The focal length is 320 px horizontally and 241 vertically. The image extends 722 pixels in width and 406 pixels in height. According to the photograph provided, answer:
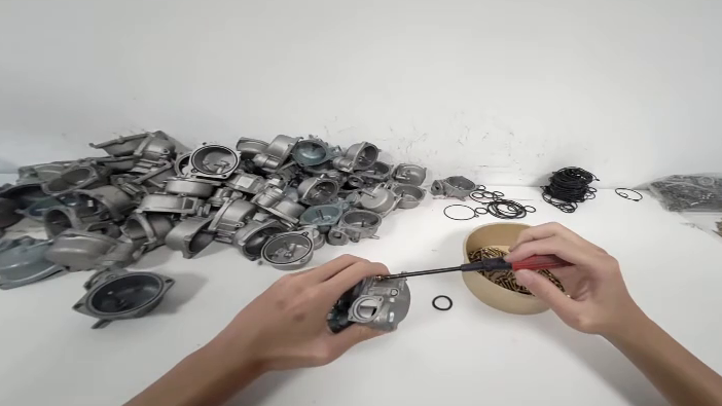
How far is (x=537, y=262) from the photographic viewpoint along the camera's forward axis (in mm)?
253

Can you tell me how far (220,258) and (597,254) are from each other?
1.409 feet

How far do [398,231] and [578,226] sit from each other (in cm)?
30.5

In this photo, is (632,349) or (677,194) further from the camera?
(677,194)

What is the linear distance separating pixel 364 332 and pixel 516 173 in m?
0.47

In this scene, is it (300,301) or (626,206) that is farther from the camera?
(626,206)

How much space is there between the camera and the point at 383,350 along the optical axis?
337 millimetres

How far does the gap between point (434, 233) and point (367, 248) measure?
0.334 ft

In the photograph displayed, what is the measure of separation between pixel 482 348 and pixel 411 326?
0.08 m

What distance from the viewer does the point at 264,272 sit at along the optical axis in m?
0.45

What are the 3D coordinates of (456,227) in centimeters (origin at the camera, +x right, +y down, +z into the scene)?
(15.2, 5.1, 49.1)

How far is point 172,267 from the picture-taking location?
1.488ft

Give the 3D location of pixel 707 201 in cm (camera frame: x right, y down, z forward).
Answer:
(66.1, 0.5, 48.0)

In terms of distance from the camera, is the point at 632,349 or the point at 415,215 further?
the point at 415,215

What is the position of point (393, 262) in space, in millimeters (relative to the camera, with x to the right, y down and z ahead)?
(47, 100, 432)

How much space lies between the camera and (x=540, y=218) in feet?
1.64

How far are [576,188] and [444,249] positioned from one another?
1.007 feet

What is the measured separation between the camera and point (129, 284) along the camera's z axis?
1.335ft

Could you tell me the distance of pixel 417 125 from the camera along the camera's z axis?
0.52m

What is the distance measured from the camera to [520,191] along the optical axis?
57.9 centimetres

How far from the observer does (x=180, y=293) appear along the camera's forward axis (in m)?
0.41
